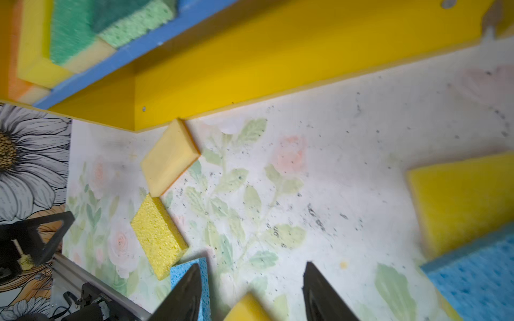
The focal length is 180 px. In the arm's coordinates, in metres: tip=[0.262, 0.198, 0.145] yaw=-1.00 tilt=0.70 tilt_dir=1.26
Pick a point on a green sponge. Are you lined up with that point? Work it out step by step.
Green sponge: pixel (124, 19)
Where the gripper would land if it went straight down: (303, 220)
Offset right in the picture ~ -0.078 m
Offset up in the picture ~ 0.144 m
Picture right, in the arm's axes = (cos(yaw), sin(yaw)) = (cos(-1.00), sin(-1.00)) = (0.540, -0.841)
Picture up, in the arm's axes = (-sin(yaw), cos(yaw)) = (0.841, 0.540)
Move = offset right * picture right + offset up * picture up = -0.078 * (0.540, -0.841) + 0.144 * (0.841, 0.540) = (0.079, 0.143) m
Target = tip + move = (0.262, 0.198) + (0.079, 0.143) = (0.341, 0.341) m
Distance to move = sqrt(0.079**2 + 0.143**2) = 0.163 m
Lined up (within 0.02 m)? 0.163 >= 0.02, so no
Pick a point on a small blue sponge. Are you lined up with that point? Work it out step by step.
Small blue sponge: pixel (177, 271)
Where the gripper would land if it went straight down: (303, 220)
Offset right in the picture ~ -0.195 m
Offset up in the picture ~ -0.089 m
Picture right, in the arm's axes = (cos(yaw), sin(yaw)) = (cos(-1.00), sin(-1.00)) = (0.540, -0.841)
Picture up, in the arm's axes = (-sin(yaw), cos(yaw)) = (0.841, 0.540)
Move = offset right * picture right + offset up * picture up = -0.195 * (0.540, -0.841) + (-0.089) * (0.841, 0.540) = (-0.180, 0.116) m
Target = tip + move = (0.262, 0.198) + (-0.180, 0.116) = (0.082, 0.314) m
Distance to move = sqrt((-0.180)**2 + 0.116**2) = 0.214 m
Lined up (within 0.02 m)? 0.214 >= 0.02, so no
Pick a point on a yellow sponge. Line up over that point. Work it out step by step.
Yellow sponge: pixel (163, 243)
Where the gripper would land if it went straight down: (303, 220)
Offset right in the picture ~ -0.229 m
Offset up in the picture ~ -0.053 m
Picture right, in the arm's axes = (cos(yaw), sin(yaw)) = (cos(-1.00), sin(-1.00)) = (0.540, -0.841)
Picture up, in the arm's axes = (-sin(yaw), cos(yaw)) = (0.841, 0.540)
Move = offset right * picture right + offset up * picture up = -0.229 * (0.540, -0.841) + (-0.053) * (0.841, 0.540) = (-0.168, 0.164) m
Target = tip + move = (0.262, 0.198) + (-0.168, 0.164) = (0.094, 0.362) m
Distance to move = sqrt((-0.168)**2 + 0.164**2) = 0.235 m
Lined up before the move (within 0.02 m)? 0.235 >= 0.02, so no
